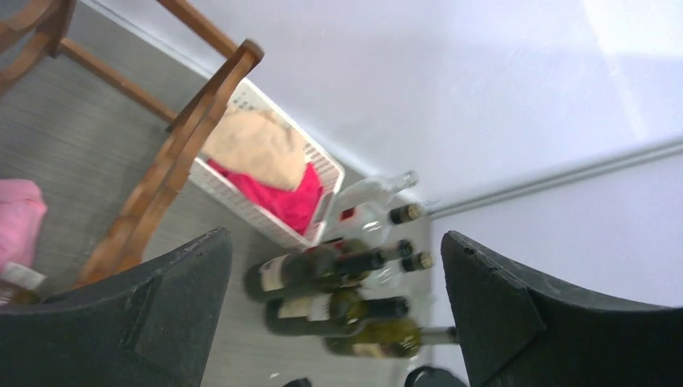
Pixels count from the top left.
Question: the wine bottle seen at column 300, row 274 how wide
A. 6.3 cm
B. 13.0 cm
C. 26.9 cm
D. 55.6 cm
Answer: A

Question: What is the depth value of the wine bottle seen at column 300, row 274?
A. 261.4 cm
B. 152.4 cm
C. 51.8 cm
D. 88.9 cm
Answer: C

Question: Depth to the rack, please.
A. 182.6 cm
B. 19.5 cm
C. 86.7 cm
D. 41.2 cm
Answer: D

